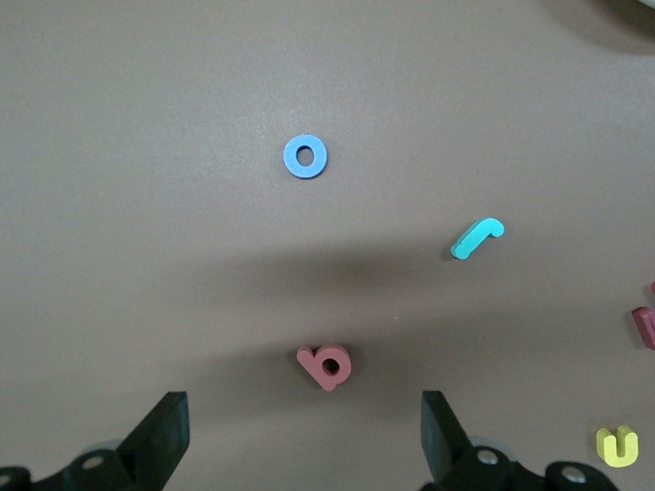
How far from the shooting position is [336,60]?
8.94 inches

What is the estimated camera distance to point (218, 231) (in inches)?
9.33

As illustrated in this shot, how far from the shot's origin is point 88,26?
8.66 inches

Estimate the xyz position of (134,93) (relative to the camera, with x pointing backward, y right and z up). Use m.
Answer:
(-0.225, -0.112, 0.090)

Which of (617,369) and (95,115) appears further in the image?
(617,369)

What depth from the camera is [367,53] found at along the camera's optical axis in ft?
0.74

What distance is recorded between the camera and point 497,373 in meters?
0.26

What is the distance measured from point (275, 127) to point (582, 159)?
18.7 cm

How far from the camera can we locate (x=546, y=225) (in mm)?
244

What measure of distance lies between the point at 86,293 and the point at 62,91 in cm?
11.8

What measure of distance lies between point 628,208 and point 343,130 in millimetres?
185

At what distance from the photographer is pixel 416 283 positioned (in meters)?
0.25

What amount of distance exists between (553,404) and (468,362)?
6.6 centimetres

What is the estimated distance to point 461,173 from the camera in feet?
0.78

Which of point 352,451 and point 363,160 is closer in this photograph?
point 363,160

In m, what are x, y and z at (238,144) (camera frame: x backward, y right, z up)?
(-0.231, -0.054, 0.061)

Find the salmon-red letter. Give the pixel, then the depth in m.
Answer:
[325, 365], 0.250 m
